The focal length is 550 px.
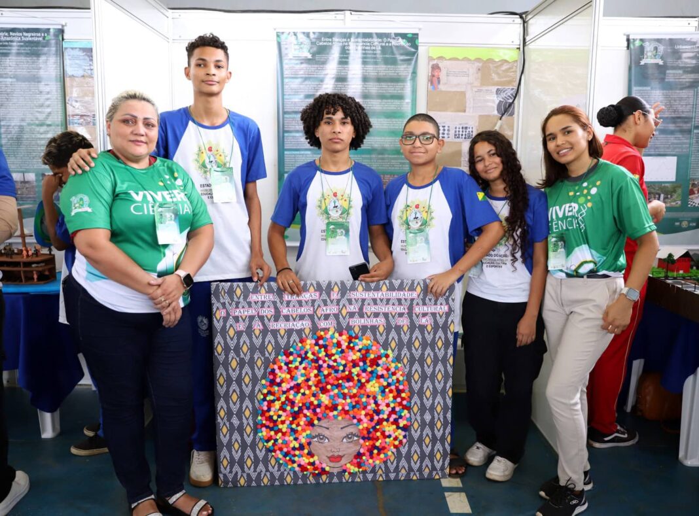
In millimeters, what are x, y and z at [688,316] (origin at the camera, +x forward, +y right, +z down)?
(2670, 1650, 284)

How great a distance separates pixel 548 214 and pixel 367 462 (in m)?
1.32

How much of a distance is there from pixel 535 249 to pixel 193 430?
181 centimetres

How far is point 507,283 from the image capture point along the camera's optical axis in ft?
7.73

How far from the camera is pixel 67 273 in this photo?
2.60 metres

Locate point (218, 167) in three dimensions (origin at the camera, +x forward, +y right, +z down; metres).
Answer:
(2.40, -0.58, -0.40)

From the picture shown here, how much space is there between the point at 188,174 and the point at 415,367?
1266mm

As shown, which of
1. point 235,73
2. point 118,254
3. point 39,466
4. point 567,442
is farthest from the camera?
point 235,73

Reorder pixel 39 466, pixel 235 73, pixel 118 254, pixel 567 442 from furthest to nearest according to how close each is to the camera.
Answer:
pixel 235 73
pixel 39 466
pixel 567 442
pixel 118 254

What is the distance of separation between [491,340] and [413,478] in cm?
72

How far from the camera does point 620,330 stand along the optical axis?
2098mm

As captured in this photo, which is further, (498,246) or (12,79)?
(12,79)

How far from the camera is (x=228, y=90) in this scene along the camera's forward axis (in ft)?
11.0

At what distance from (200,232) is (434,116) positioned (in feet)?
6.23

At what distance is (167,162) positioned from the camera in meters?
2.07

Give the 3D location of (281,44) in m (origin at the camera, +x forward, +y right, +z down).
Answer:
(3.33, -0.41, -1.30)

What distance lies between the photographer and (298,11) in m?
3.40

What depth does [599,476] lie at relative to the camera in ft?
8.44

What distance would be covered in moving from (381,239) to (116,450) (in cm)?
140

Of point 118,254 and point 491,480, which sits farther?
point 491,480

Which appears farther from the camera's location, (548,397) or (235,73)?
(235,73)

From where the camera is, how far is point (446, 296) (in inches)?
92.6

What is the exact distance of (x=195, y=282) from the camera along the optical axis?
7.89 feet
